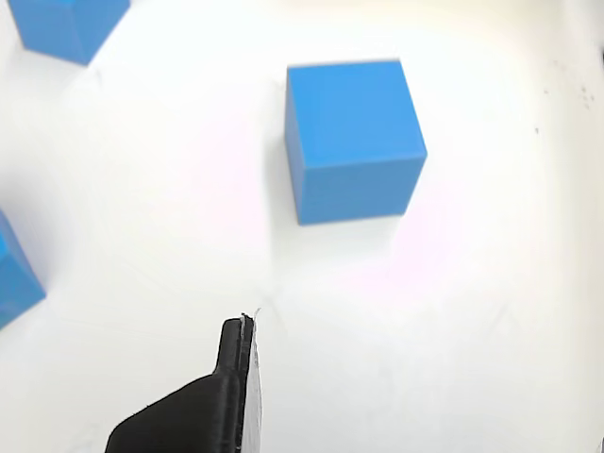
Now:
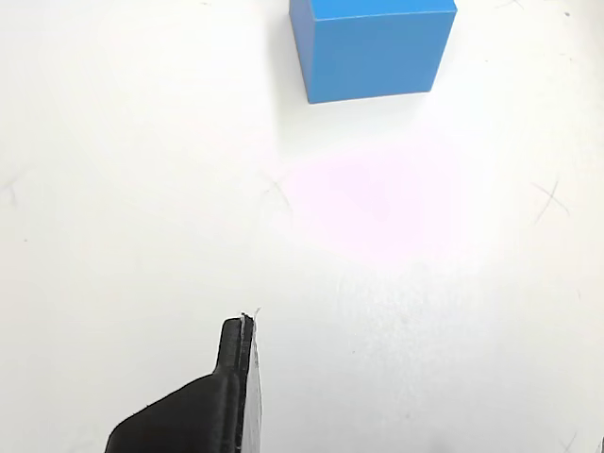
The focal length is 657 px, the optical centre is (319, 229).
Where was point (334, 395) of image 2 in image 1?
out of view
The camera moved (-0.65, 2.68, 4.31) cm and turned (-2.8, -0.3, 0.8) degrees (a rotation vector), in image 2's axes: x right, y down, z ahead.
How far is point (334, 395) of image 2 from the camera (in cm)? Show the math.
Same point in image 1: out of view, so can't triangulate
Depth ≈ 22.1 cm
